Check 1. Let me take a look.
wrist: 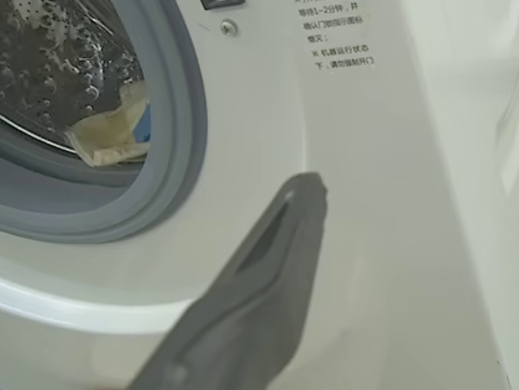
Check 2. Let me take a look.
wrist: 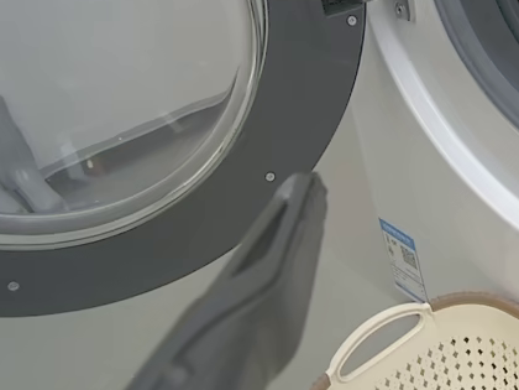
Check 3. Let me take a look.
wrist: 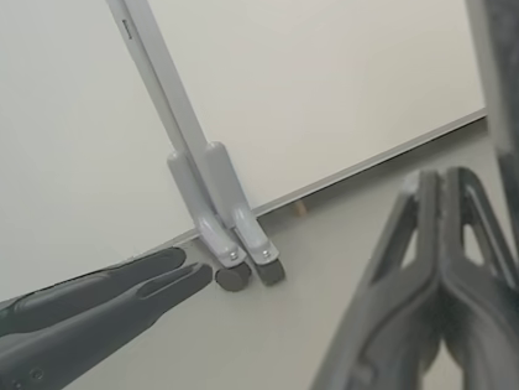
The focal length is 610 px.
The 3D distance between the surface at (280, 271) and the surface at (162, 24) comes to 19.3 in.
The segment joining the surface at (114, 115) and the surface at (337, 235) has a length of 17.7 in.
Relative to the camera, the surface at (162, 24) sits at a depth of 46.0 in.
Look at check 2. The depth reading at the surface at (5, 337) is 37.9 in.
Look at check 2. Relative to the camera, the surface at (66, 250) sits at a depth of 20.3 in.
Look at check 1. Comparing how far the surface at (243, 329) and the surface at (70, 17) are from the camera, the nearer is the surface at (243, 329).
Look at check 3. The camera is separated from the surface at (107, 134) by 47.4 in.
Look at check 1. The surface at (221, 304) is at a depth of 3.4 in.
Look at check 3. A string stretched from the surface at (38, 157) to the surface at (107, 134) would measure 4.4 in.
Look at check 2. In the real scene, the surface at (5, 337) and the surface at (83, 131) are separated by 23.1 in, point to point.
